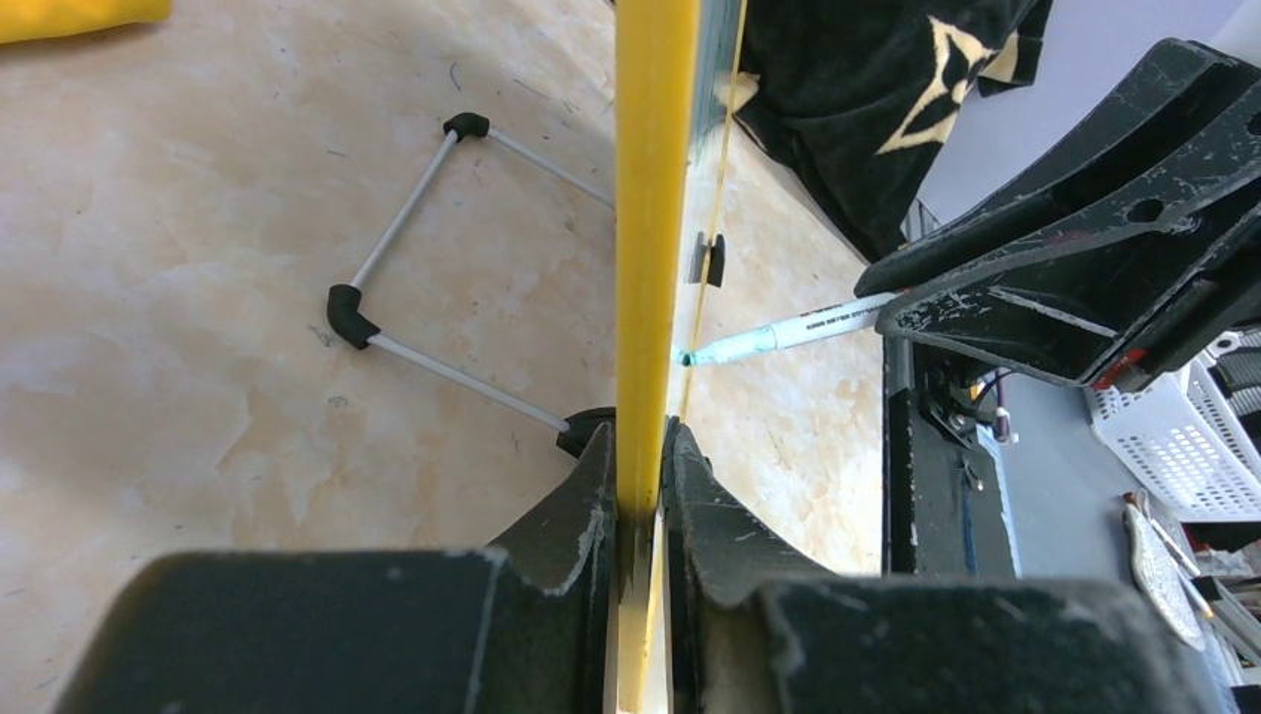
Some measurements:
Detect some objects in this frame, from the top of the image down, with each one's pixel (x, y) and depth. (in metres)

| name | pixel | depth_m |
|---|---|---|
| black cloth | [860, 100] | 0.531 |
| white plastic basket | [1178, 436] | 0.799 |

